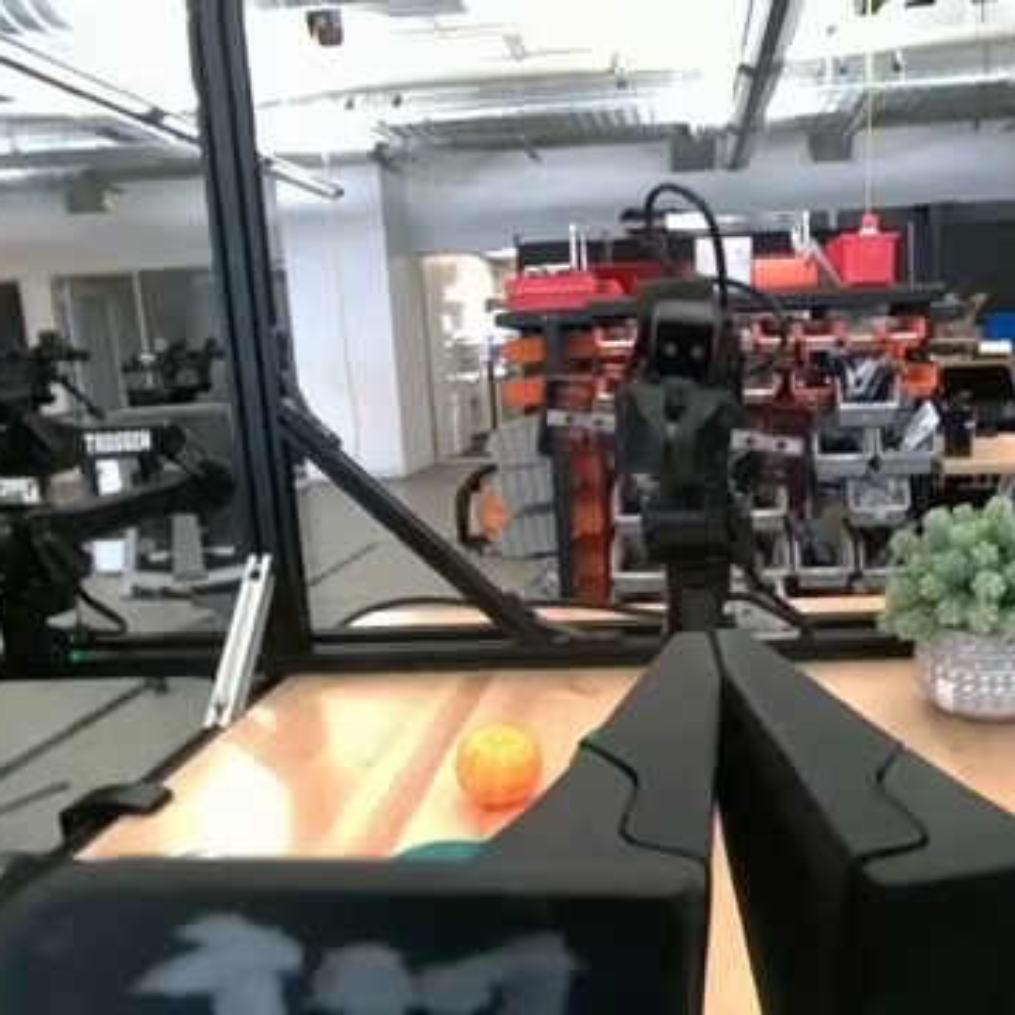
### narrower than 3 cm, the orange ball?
no

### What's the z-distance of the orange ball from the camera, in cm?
53.3 cm

